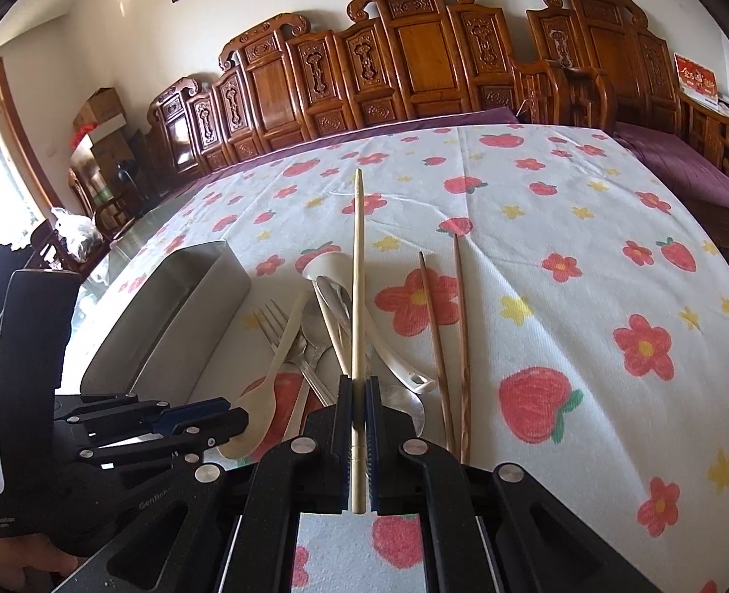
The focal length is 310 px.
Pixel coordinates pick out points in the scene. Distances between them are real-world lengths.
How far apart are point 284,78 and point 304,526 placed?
1514 mm

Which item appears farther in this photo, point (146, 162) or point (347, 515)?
point (146, 162)

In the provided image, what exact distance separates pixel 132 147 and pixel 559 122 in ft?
7.588

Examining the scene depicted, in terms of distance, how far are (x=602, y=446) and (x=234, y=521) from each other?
0.178 meters

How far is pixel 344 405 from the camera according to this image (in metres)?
0.099

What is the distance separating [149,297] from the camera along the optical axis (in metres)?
0.294

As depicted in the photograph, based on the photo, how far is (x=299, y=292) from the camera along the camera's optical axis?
280 mm

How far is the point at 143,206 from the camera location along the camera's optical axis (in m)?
1.459

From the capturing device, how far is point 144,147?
1501 millimetres

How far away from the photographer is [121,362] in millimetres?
250

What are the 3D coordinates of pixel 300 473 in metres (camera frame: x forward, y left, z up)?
(0.068, 0.016, -0.045)

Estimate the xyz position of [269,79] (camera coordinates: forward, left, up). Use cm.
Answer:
(111.7, 43.4, 101.7)

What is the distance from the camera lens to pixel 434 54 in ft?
2.921

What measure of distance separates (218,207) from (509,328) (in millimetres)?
575

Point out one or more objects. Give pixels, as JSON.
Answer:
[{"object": "chopstick", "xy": [358, 273]}]

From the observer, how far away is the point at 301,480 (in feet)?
0.218

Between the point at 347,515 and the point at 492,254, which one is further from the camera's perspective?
the point at 492,254

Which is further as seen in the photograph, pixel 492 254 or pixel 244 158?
pixel 244 158
